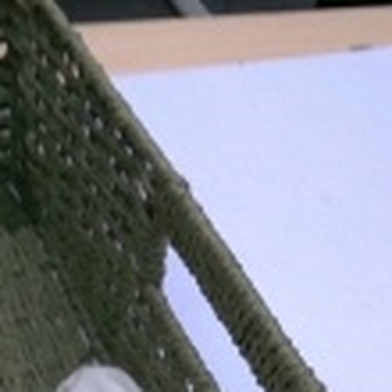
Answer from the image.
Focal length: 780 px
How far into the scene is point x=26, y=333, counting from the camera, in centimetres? roughly 32.7 centimetres
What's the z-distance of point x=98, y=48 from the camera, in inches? roughly 22.4 inches
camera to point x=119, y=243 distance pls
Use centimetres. roughly 28.5 centimetres
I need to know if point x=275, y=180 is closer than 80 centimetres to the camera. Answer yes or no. yes
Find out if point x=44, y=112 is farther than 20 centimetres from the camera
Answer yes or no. yes
